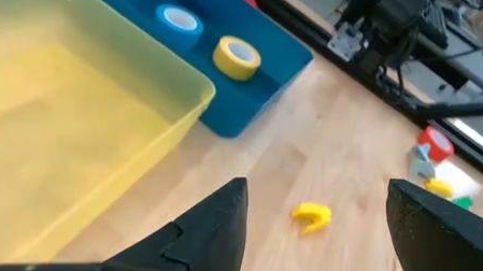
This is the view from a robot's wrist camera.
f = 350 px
is it lined up with the yellow roll at pixel (235, 55) within 4.1 cm or not
True or false?
false
How far are you from the yellow bin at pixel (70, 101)? Measure from the fingertips.
approx. 29.1 cm
By how much should the gripper move forward to bring its tips level with the yellow roll at pixel (235, 55)?
approx. 36.4 cm
Looking at the image, is the blue tape roll at pixel (180, 23) situated on the gripper's left or right?
left
